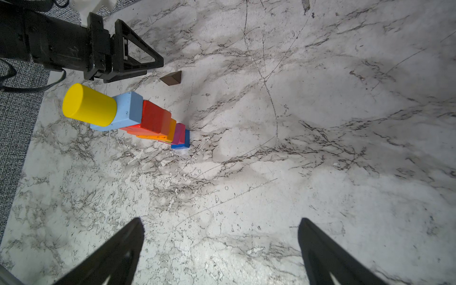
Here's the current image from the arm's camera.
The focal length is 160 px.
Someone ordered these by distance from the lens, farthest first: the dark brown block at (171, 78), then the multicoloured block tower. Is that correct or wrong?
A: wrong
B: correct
B: correct

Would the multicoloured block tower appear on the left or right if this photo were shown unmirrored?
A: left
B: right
A: left

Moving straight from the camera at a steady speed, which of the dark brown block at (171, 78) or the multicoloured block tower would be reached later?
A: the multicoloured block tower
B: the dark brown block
B: the dark brown block

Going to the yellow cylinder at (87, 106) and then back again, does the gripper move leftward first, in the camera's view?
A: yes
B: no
A: yes

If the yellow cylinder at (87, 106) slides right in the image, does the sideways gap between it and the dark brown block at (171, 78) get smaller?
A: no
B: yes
B: yes

